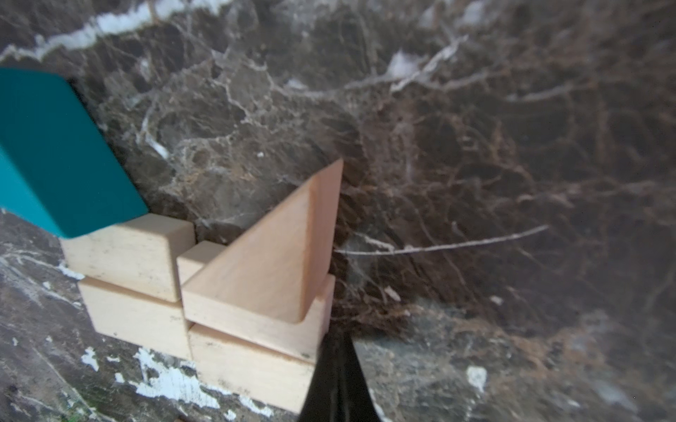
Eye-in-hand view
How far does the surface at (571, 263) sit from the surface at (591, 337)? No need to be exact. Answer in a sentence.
Taking depth into account, the surface at (591, 337) and the surface at (571, 263) are 0.03 m apart.
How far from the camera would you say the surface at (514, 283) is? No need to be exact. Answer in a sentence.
From where the picture was taken, the surface at (514, 283) is about 0.08 m away.
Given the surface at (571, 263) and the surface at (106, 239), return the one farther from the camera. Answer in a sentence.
Comparing the surface at (571, 263) with the surface at (106, 239), the object at greater depth is the surface at (106, 239).
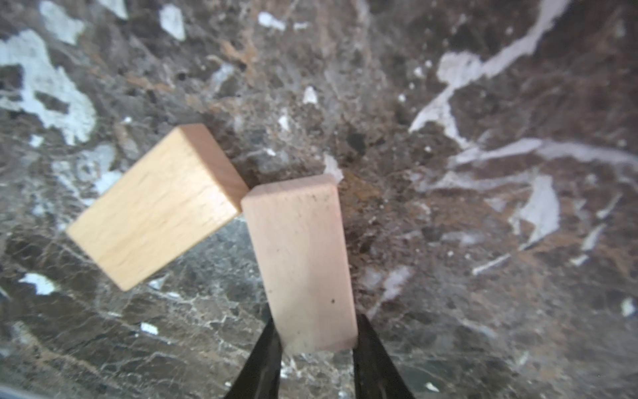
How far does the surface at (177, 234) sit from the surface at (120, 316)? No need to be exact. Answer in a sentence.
Taking depth into account, the surface at (120, 316) and the surface at (177, 234) are 0.08 m apart.
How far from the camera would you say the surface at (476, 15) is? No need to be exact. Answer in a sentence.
From where the picture was taken, the surface at (476, 15) is about 0.06 m away.
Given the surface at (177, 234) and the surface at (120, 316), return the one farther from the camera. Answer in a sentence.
Comparing the surface at (177, 234) with the surface at (120, 316), the object at greater depth is the surface at (120, 316).
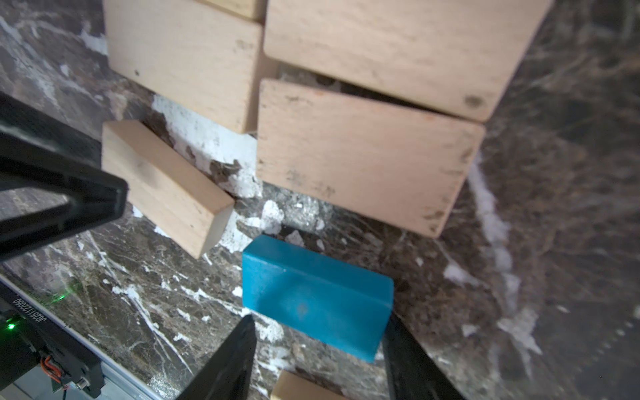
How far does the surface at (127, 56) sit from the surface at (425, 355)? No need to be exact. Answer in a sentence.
Taking depth into account, the surface at (425, 355) and the surface at (127, 56) are 0.14 m apart.
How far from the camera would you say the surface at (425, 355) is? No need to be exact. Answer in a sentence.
From where the picture was taken, the surface at (425, 355) is about 0.07 m away.
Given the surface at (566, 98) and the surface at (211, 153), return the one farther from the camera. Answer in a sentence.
Comparing the surface at (566, 98) with the surface at (211, 153), the object at greater depth is the surface at (211, 153).
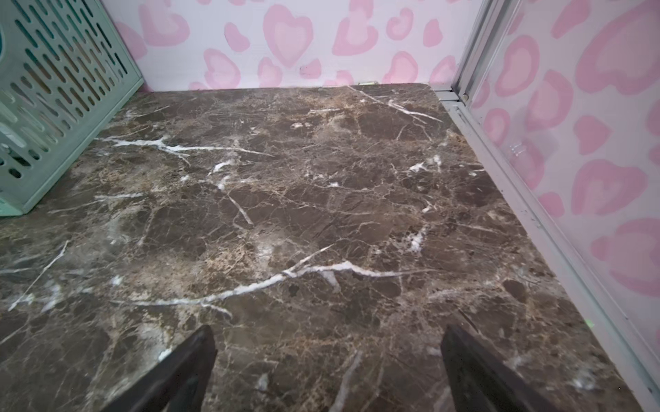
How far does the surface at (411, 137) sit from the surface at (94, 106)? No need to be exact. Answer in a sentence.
Taking depth into account, the surface at (94, 106) and the surface at (411, 137) are 0.41 m apart.
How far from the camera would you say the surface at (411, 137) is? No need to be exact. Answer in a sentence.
From where the picture was taken, the surface at (411, 137) is about 0.29 m away.
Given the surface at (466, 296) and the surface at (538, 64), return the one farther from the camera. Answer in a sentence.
Comparing the surface at (466, 296) with the surface at (538, 64), the object at greater depth is the surface at (538, 64).
